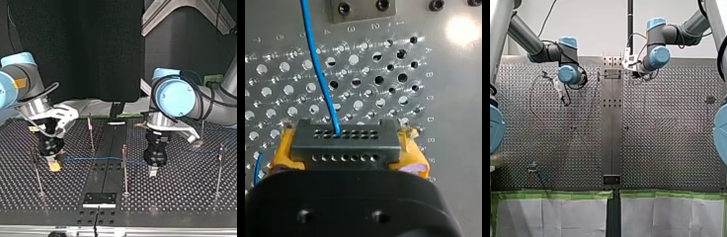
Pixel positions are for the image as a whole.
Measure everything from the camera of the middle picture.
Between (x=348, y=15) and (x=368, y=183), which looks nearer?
(x=368, y=183)

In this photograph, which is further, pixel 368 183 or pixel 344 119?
pixel 344 119

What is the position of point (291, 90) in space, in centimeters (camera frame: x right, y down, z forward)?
(-6.4, -2.5, 26.1)

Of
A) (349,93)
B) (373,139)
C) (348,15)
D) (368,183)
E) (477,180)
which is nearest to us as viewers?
(368,183)

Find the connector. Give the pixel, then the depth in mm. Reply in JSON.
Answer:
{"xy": [344, 145], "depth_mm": 114}

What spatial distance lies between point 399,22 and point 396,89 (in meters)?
0.056

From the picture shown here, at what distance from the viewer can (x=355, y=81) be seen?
26.1 cm

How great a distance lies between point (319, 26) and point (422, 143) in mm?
139

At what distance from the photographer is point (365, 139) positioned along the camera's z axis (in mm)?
118

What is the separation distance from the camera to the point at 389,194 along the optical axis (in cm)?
7.9

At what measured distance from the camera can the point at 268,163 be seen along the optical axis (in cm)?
28.2

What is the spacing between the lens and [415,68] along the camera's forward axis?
0.845 ft

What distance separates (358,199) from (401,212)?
0.012 m

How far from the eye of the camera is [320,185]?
8.1 cm

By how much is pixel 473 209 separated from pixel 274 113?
21.4cm

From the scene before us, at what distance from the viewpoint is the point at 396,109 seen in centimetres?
26.8

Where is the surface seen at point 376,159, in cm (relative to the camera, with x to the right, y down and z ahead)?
(0.5, 1.6, 11.6)

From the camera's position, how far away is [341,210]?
0.239 ft
